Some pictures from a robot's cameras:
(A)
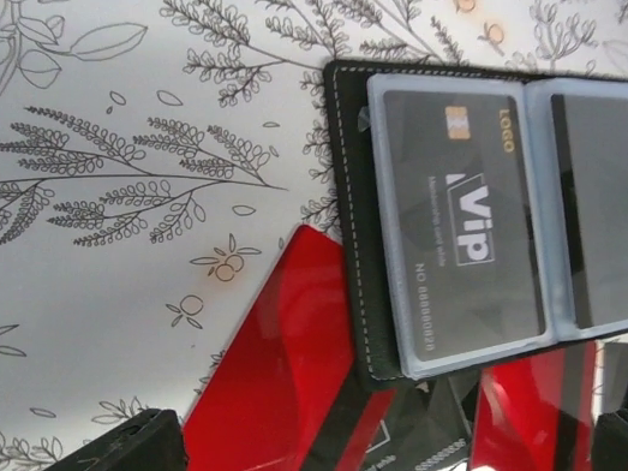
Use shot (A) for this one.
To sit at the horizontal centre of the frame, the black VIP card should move left.
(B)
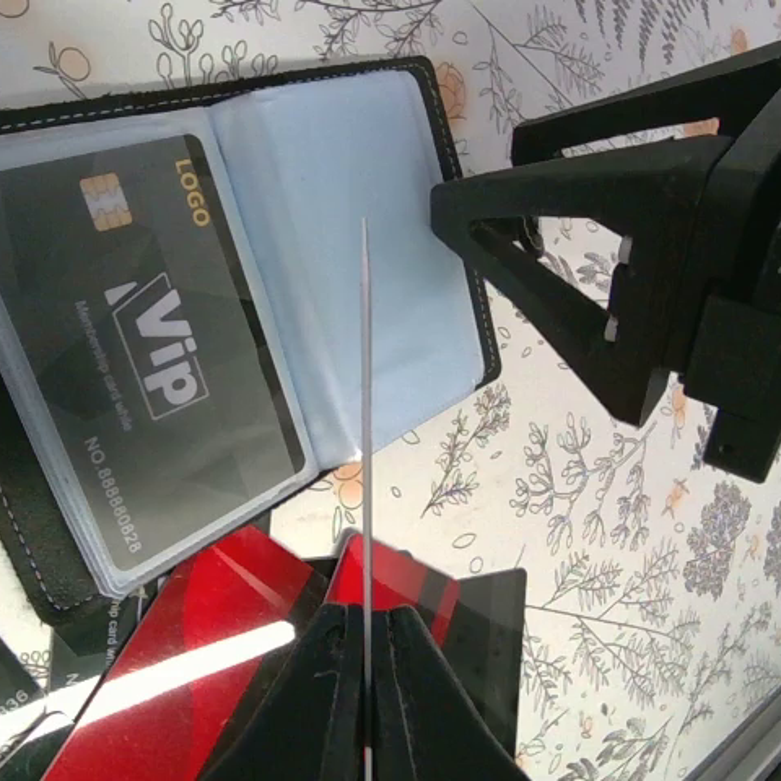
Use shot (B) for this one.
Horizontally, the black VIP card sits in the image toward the left.
